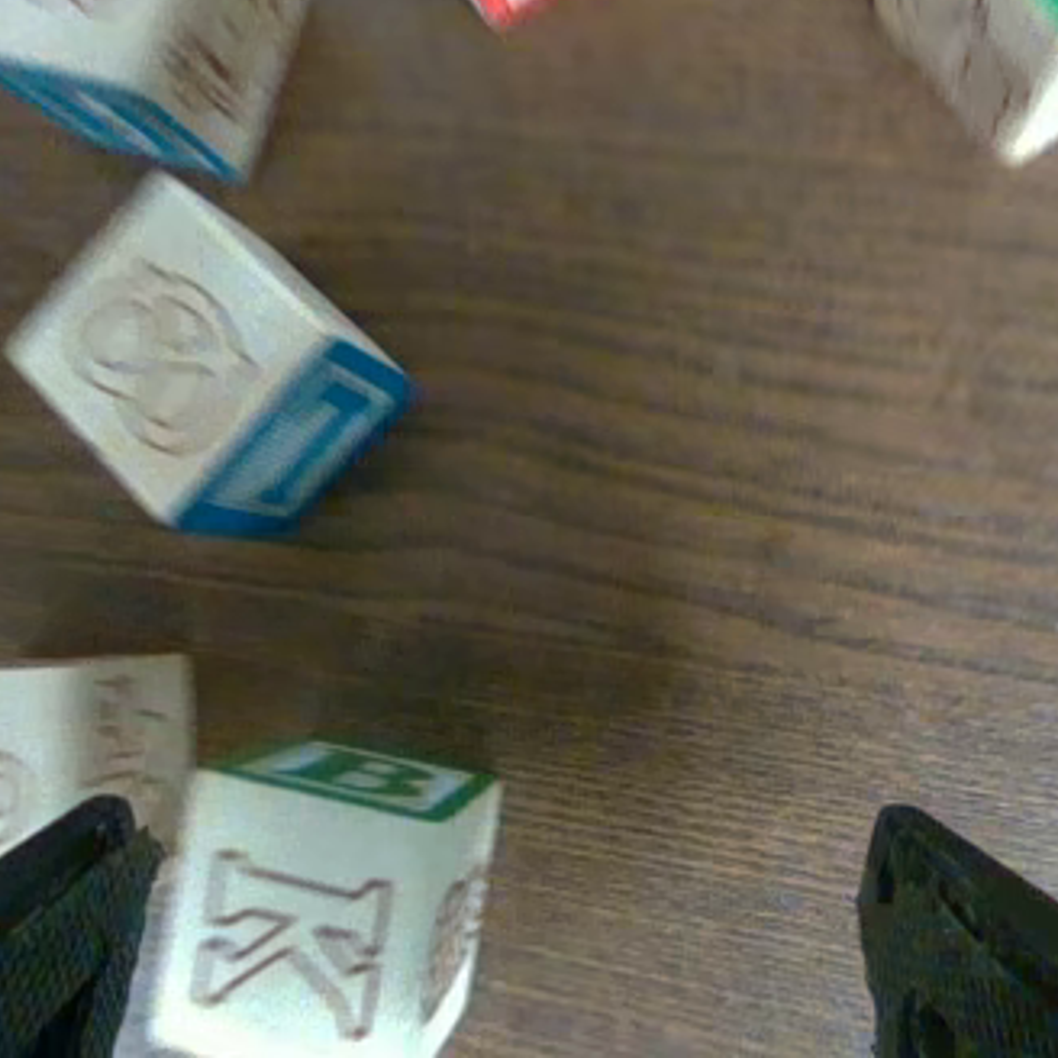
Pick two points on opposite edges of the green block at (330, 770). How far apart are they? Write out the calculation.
True span ≈ 2.8 cm
Opposite edges: (250, 754), (468, 800)
Span in the image = √((468 - 250)² + (800 - 754)²) = 223 px
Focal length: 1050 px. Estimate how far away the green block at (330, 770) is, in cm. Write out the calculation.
Depth = focal length · true span / span in the image = 1050 · 2.8 / 223 = 13.2 cm
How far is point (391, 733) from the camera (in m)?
0.145
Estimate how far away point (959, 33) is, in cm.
12.4
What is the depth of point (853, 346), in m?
0.137
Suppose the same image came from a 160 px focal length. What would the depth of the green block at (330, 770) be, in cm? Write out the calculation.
Depth = focal length · true span / span in the image = 160 · 2.8 / 223 = 2.0 cm
